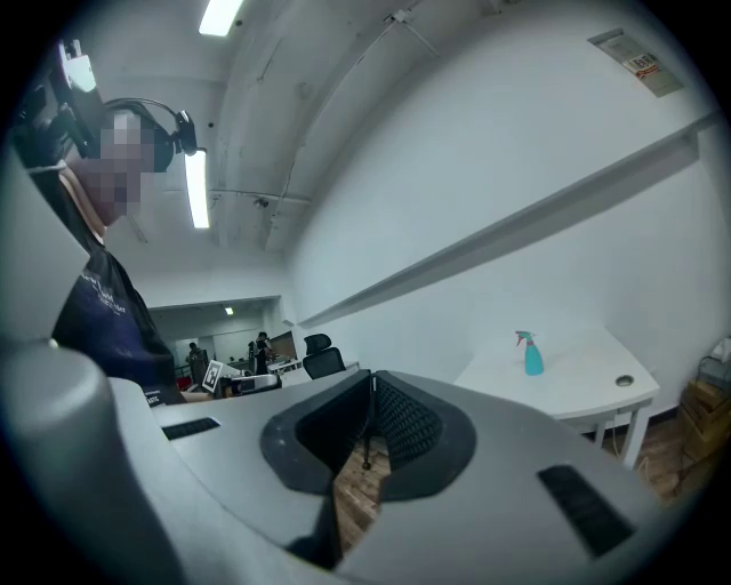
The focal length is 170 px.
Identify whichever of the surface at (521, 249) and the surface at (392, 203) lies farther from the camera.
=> The surface at (392, 203).
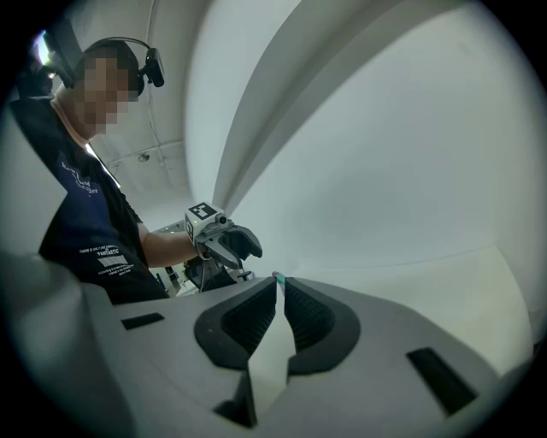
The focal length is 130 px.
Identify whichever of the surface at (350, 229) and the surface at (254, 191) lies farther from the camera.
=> The surface at (254, 191).
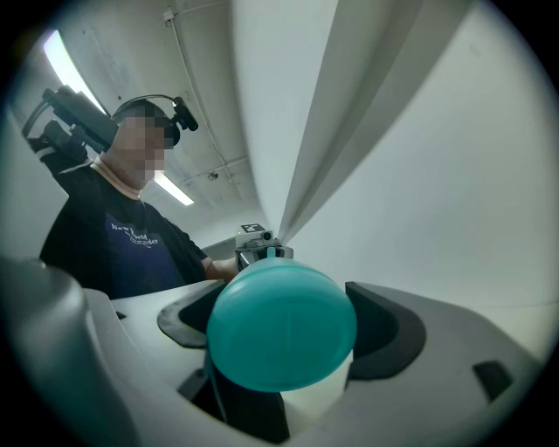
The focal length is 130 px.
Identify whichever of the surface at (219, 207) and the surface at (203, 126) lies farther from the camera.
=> The surface at (219, 207).
